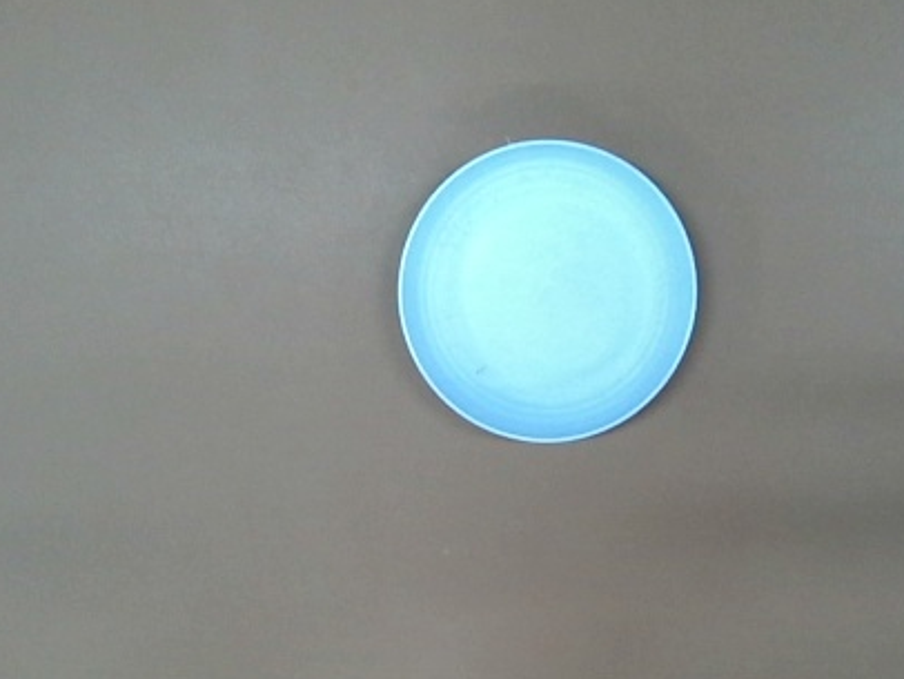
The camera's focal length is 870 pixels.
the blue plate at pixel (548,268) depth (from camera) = 58.8 cm.
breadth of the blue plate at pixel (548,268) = 19.8 cm.
